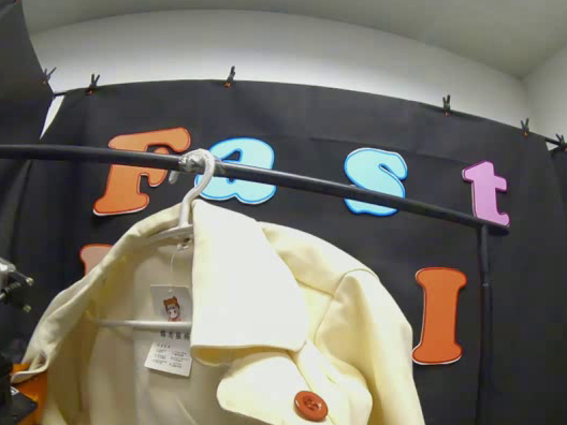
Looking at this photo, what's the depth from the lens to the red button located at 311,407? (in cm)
roughly 12.2 centimetres
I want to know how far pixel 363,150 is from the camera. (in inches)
roughly 44.0 inches
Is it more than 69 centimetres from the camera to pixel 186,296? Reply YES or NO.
NO
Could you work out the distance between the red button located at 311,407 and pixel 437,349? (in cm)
roughly 97.7 centimetres
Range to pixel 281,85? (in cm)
roughly 124.8 centimetres
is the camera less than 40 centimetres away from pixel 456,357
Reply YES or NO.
NO
